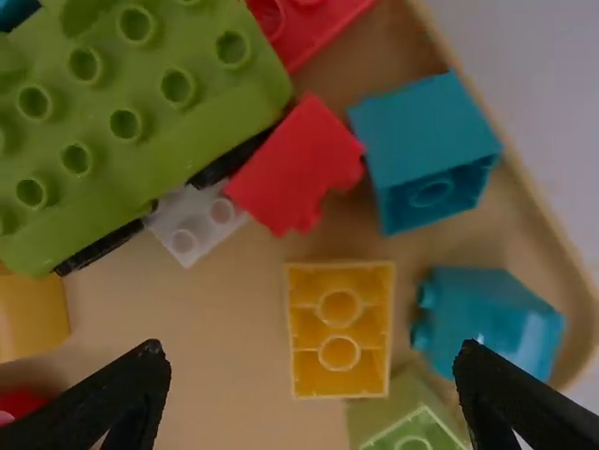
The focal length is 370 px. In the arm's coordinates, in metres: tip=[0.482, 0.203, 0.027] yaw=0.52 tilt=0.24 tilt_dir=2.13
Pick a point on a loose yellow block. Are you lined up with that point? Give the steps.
Loose yellow block: pixel (339, 325)
Spot straight below the gripper: (309, 322)
Error right in the image ≈ 0.009 m
Error up in the image ≈ -0.001 m
Image right, in the arm's axes = (cos(yaw), sin(yaw)) = (cos(0.52), sin(0.52)) = (0.868, 0.497)
Image up, in the arm's axes = (-sin(yaw), cos(yaw)) = (-0.497, 0.868)
Move = error right * image right + error up * image up = 0.009 * (0.868, 0.497) + (-0.001) * (-0.497, 0.868) = (0.008, 0.004) m
Goal = tip + move = (0.482, 0.203) + (0.008, 0.004) = (0.490, 0.207) m
Length of the move = sqrt(0.008^2 + 0.004^2) = 0.009 m
Lined up (within 0.02 m)? 0.009 < 0.02, so yes
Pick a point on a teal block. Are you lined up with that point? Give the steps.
Teal block: pixel (491, 319)
Spot straight below the gripper: (309, 322)
Error right in the image ≈ 0.055 m
Error up in the image ≈ 0.003 m
Image right, in the arm's axes = (cos(yaw), sin(yaw)) = (cos(0.52), sin(0.52)) = (0.868, 0.497)
Image up, in the arm's axes = (-sin(yaw), cos(yaw)) = (-0.497, 0.868)
Move = error right * image right + error up * image up = 0.055 * (0.868, 0.497) + 0.003 * (-0.497, 0.868) = (0.046, 0.030) m
Goal = tip + move = (0.482, 0.203) + (0.046, 0.030) = (0.528, 0.233) m
Length of the move = sqrt(0.046^2 + 0.030^2) = 0.055 m
Lined up (within 0.02 m)? 0.055 >= 0.02, so no
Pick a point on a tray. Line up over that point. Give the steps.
Tray: pixel (215, 328)
Spot straight below the gripper: (309, 322)
Error right in the image ≈ -0.035 m
Error up in the image ≈ -0.013 m
Image right, in the arm's axes = (cos(yaw), sin(yaw)) = (cos(0.52), sin(0.52)) = (0.868, 0.497)
Image up, in the arm's axes = (-sin(yaw), cos(yaw)) = (-0.497, 0.868)
Move = error right * image right + error up * image up = -0.035 * (0.868, 0.497) + (-0.013) * (-0.497, 0.868) = (-0.024, -0.029) m
Goal = tip + move = (0.482, 0.203) + (-0.024, -0.029) = (0.458, 0.174) m
Length of the move = sqrt((-0.024)^2 + (-0.029)^2) = 0.038 m
Lined up to begin with (within 0.02 m)? 0.038 >= 0.02, so no
